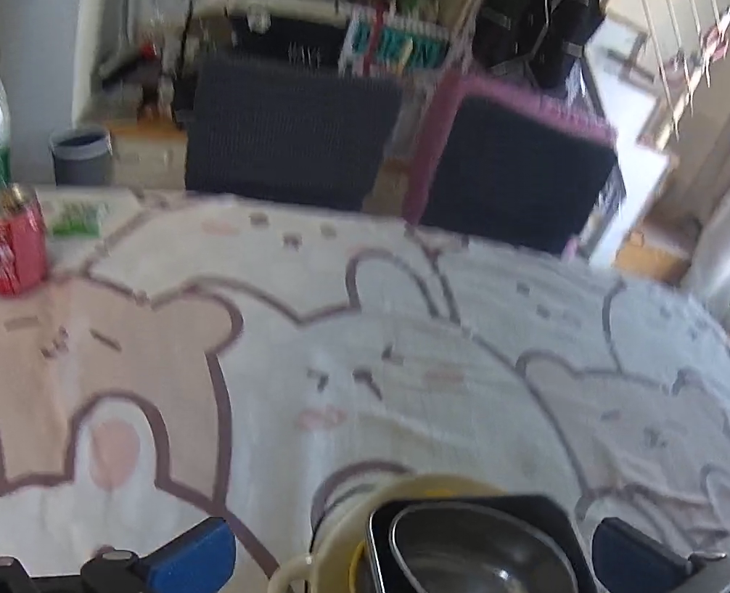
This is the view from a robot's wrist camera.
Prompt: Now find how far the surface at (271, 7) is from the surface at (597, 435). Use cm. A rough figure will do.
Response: ~193 cm.

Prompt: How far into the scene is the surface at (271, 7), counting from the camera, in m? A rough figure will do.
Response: ~1.84 m.

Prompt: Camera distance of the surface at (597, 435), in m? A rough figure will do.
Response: ~0.51 m.

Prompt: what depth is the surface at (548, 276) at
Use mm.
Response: ~739 mm.

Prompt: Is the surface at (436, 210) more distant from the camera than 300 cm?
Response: No.

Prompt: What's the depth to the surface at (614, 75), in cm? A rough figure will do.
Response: ~200 cm.

